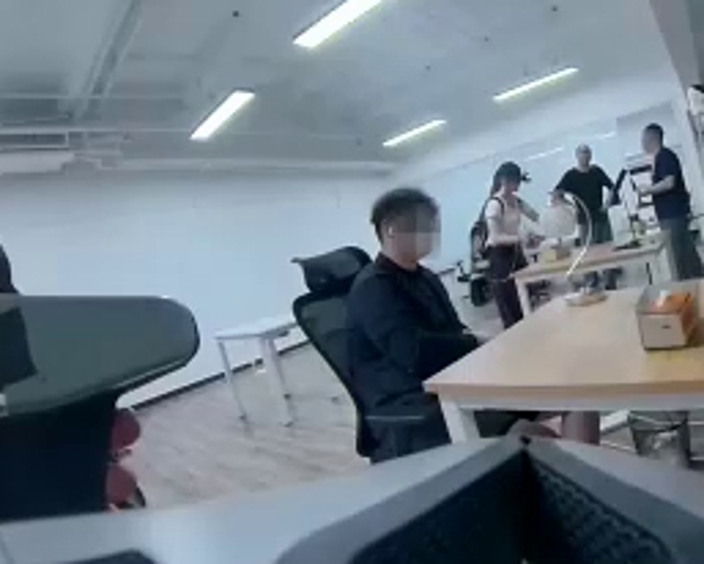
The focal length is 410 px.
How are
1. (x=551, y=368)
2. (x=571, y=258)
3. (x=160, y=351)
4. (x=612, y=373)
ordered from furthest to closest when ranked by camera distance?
1. (x=571, y=258)
2. (x=551, y=368)
3. (x=612, y=373)
4. (x=160, y=351)

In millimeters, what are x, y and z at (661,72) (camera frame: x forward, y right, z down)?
(3863, 3759, -2762)

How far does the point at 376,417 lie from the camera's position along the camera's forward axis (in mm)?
1247

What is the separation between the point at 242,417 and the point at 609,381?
372.4cm

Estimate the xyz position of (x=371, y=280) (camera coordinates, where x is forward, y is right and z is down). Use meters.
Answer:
(1.389, 0.060, -0.004)

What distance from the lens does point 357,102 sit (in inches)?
248.81

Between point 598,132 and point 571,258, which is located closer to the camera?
point 571,258

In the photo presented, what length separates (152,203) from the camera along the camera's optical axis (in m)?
5.49

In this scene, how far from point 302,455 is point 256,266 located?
364.6 cm

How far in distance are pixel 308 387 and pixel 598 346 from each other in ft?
12.29

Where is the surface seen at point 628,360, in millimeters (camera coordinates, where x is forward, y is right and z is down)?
(689, 527, 172)

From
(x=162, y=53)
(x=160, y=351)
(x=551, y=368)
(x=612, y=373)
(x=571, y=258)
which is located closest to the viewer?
(x=160, y=351)

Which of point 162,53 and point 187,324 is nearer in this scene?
point 187,324

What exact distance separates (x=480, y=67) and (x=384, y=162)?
7.216ft

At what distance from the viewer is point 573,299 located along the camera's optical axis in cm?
125.7

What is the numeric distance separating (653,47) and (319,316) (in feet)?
17.85

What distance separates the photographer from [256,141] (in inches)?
240.30

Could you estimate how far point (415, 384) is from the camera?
1.26 metres

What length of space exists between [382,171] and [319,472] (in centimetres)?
530.3

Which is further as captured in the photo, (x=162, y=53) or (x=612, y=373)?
(x=162, y=53)

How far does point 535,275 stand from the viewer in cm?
246.2

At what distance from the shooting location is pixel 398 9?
12.992 ft

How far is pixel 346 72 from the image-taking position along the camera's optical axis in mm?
5339
